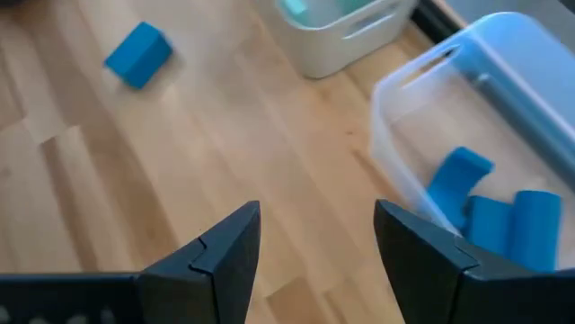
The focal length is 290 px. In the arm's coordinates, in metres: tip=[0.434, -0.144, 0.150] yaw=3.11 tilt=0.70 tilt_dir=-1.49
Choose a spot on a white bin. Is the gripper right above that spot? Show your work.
White bin: pixel (326, 32)
Spot straight below the gripper: (321, 243)
Offset right in the image ≈ 0.009 m
Offset up in the image ≈ 0.156 m
Image right, in the arm's axes = (cos(yaw), sin(yaw)) = (cos(3.11), sin(3.11)) = (-1.000, 0.032)
Image up, in the arm's axes = (-sin(yaw), cos(yaw)) = (-0.032, -1.000)
Move = offset right × image right + offset up × image up = 0.009 × (-1.000, 0.032) + 0.156 × (-0.032, -1.000) = (-0.014, -0.156) m
New position = tip + move = (0.434, -0.144) + (-0.014, -0.156) = (0.420, -0.300) m
Distance to move = √((-0.014)² + (-0.156)²) = 0.157 m
Lined up (within 0.02 m)? 0.157 ≥ 0.02, so no
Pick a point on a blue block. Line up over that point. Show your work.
Blue block: pixel (142, 52)
Spot straight below the gripper: (321, 243)
Offset right in the image ≈ -0.175 m
Offset up in the image ≈ 0.184 m
Image right, in the arm's axes = (cos(yaw), sin(yaw)) = (cos(3.11), sin(3.11)) = (-1.000, 0.032)
Image up, in the arm's axes = (-sin(yaw), cos(yaw)) = (-0.032, -1.000)
Move = offset right × image right + offset up × image up = -0.175 × (-1.000, 0.032) + 0.184 × (-0.032, -1.000) = (0.169, -0.190) m
New position = tip + move = (0.434, -0.144) + (0.169, -0.190) = (0.603, -0.334) m
Distance to move = √(0.169² + (-0.190)²) = 0.254 m
Lined up already (within 0.02 m)? 0.254 ≥ 0.02, so no
